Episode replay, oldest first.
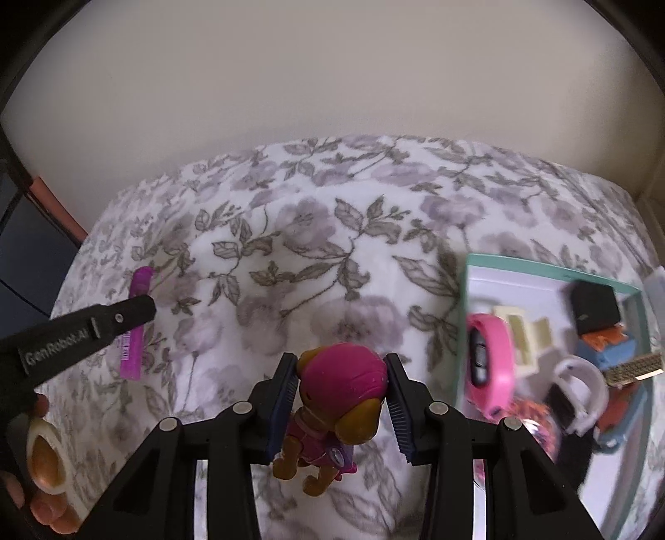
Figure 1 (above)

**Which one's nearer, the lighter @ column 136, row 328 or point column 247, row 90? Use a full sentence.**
Out of the lighter @ column 136, row 328 and point column 247, row 90, closest to the camera is the lighter @ column 136, row 328.

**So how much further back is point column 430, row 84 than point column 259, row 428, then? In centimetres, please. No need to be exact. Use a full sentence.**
Along the viewing axis, point column 430, row 84 lies beyond point column 259, row 428 by 18 cm.

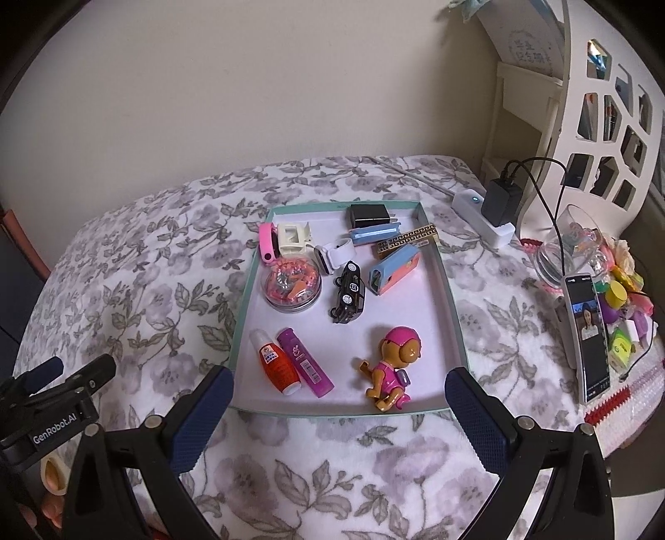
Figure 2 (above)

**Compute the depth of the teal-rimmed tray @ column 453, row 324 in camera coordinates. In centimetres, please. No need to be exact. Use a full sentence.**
The camera is separated from the teal-rimmed tray @ column 453, row 324 by 25 cm.

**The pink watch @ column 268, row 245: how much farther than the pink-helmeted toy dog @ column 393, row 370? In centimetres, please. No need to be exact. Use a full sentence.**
Subtracting the depth of the pink-helmeted toy dog @ column 393, row 370 from that of the pink watch @ column 268, row 245 gives 7 cm.

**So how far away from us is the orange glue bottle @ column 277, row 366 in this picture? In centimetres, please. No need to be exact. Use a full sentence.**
Looking through the camera, the orange glue bottle @ column 277, row 366 is about 24 cm away.

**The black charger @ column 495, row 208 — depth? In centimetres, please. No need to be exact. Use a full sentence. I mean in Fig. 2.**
From the lens, the black charger @ column 495, row 208 is about 31 cm away.

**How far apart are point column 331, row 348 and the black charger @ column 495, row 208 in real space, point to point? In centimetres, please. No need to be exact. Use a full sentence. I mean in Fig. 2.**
In the real scene, point column 331, row 348 and the black charger @ column 495, row 208 are separated by 30 cm, point to point.

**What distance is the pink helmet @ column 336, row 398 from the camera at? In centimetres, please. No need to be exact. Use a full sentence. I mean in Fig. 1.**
The distance from the camera to the pink helmet @ column 336, row 398 is 9 cm.

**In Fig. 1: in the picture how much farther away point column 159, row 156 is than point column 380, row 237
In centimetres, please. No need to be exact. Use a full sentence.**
Point column 159, row 156 is more remote from the camera than point column 380, row 237 by 20 cm.

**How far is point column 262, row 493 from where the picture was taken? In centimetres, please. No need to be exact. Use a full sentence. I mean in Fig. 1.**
Point column 262, row 493 lies at roughly 15 cm from the camera.

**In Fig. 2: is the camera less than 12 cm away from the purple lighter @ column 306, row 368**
no

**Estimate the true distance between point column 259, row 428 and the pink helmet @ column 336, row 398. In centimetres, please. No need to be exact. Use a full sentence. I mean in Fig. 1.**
The distance of point column 259, row 428 from the pink helmet @ column 336, row 398 is about 3 cm.

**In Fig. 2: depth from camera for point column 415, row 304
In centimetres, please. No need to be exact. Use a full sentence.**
The range from the camera to point column 415, row 304 is 29 cm.

